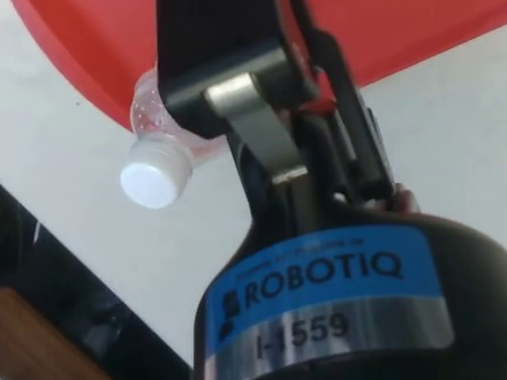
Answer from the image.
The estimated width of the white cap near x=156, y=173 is 0.030 m.
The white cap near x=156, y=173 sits 0.333 m from the camera.
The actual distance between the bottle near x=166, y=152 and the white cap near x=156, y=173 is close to 0.012 m.
